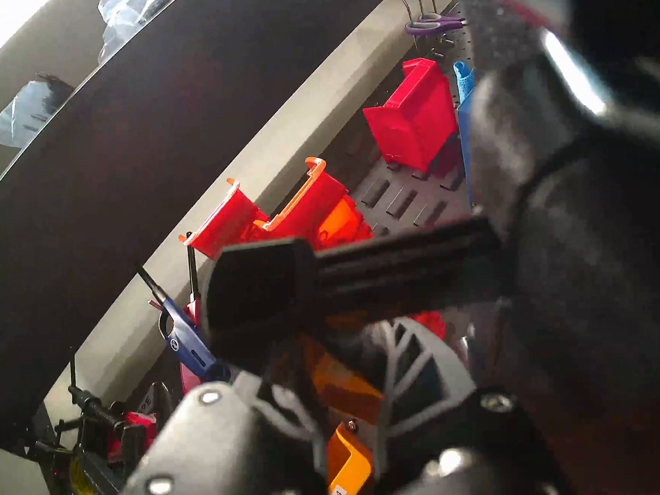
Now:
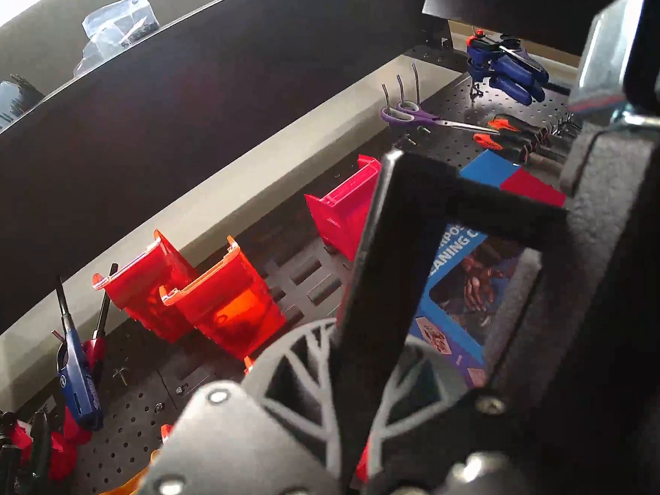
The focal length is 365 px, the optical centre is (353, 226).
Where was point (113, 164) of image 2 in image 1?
[157, 144]
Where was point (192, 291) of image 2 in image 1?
[291, 212]
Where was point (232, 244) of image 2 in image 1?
[314, 162]
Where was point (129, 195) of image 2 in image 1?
[178, 174]
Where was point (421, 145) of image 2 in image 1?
[449, 54]
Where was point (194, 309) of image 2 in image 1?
[296, 228]
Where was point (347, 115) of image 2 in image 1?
[358, 59]
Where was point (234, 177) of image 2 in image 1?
[266, 146]
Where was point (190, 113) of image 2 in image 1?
[217, 78]
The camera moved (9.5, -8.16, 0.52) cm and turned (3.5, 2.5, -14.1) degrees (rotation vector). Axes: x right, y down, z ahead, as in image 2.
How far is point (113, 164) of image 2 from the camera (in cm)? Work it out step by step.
Same point in image 1: (157, 144)
Lens distortion: too large to triangulate
Depth by eye ≈ 61.3 cm
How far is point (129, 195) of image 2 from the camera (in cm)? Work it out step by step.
Same point in image 1: (178, 174)
Lens distortion: too large to triangulate
Depth by eye ≈ 66.1 cm
